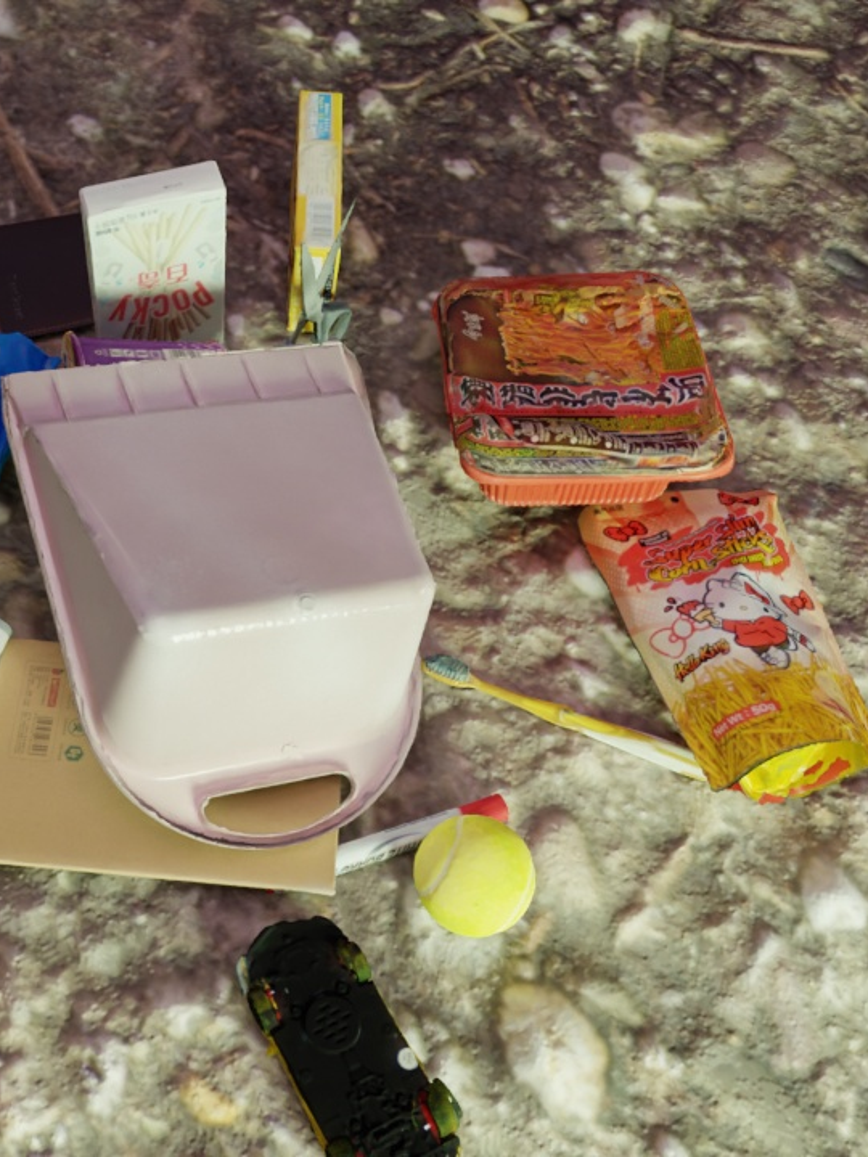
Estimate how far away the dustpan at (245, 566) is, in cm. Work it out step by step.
Edge pixels: (216, 352), (216, 844)
Real size ~ 28.0 cm
Apparent size = 844 - 352 = 492 px
Focal length ~ 1470 px
Depth = focal length * real size / apparent size = 1470 * 28.0 / 492 = 83.7 cm
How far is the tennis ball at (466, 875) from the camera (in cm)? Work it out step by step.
Edge pixels: (412, 874), (535, 874)
Real size ~ 6.7 cm
Apparent size = 535 - 412 = 123 px
Depth = focal length * real size / apparent size = 1470 * 6.7 / 123 = 80.1 cm
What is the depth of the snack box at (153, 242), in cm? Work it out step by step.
Edge pixels: (159, 171), (159, 341)
Real size ~ 10.7 cm
Apparent size = 341 - 171 = 170 px
Depth = focal length * real size / apparent size = 1470 * 10.7 / 170 = 92.5 cm
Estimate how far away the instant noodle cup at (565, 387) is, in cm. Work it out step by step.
Edge pixels: (443, 391), (717, 391)
Real size ~ 17.2 cm
Apparent size = 717 - 443 = 274 px
Depth = focal length * real size / apparent size = 1470 * 17.2 / 274 = 92.3 cm
